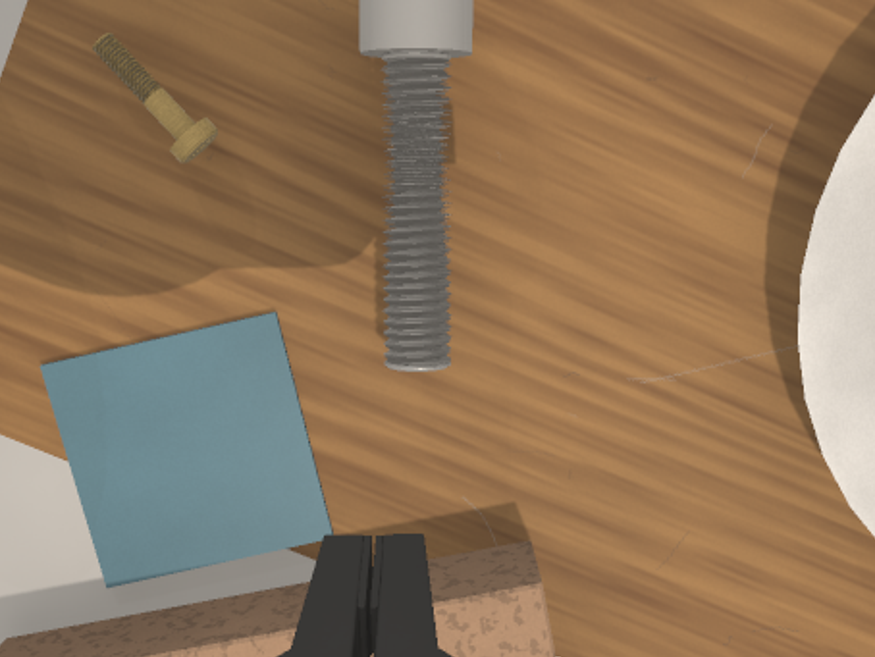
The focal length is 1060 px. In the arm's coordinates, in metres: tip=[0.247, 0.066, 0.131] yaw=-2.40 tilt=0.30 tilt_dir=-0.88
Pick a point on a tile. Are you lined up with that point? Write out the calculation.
Tile: at (189, 449)
Going straight down, the gripper lands at: (396, 403)
Error right in the image ~ -0.050 m
Error up in the image ~ -0.011 m
Image right, in the arm's axes = (cos(yaw), sin(yaw)) = (cos(-2.40), sin(-2.40)) = (-0.737, -0.675)
Image up, in the arm's axes = (-sin(yaw), cos(yaw)) = (0.675, -0.737)
Move = error right * image right + error up * image up = -0.050 * (-0.737, -0.675) + (-0.011) * (0.675, -0.737) = (0.029, 0.042) m
Goal = tip + move = (0.247, 0.066) + (0.029, 0.042) = (0.276, 0.108) m
Distance to move = sqrt(0.029**2 + 0.042**2) = 0.051 m
Lined up (within 0.02 m)? 0.051 >= 0.02, so no
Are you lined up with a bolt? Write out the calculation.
Bolt: at (419, 222)
Going straight down, the gripper lands at: (396, 403)
Error right in the image ~ 0.006 m
Error up in the image ~ 0.046 m
Image right, in the arm's axes = (cos(yaw), sin(yaw)) = (cos(-2.40), sin(-2.40)) = (-0.737, -0.675)
Image up, in the arm's axes = (-sin(yaw), cos(yaw)) = (0.675, -0.737)
Move = error right * image right + error up * image up = 0.006 * (-0.737, -0.675) + 0.046 * (0.675, -0.737) = (0.027, -0.038) m
Goal = tip + move = (0.247, 0.066) + (0.027, -0.038) = (0.274, 0.028) m
Distance to move = sqrt(0.027**2 + (-0.038)**2) = 0.047 m
Lined up (within 0.02 m)? 0.047 >= 0.02, so no
